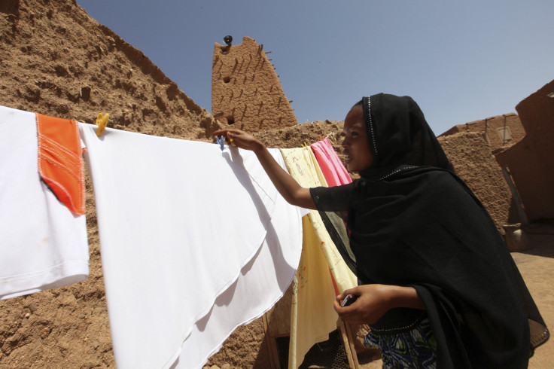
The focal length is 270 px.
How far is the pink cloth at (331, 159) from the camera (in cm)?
189.6
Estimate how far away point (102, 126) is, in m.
0.75
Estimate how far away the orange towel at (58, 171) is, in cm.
64.3
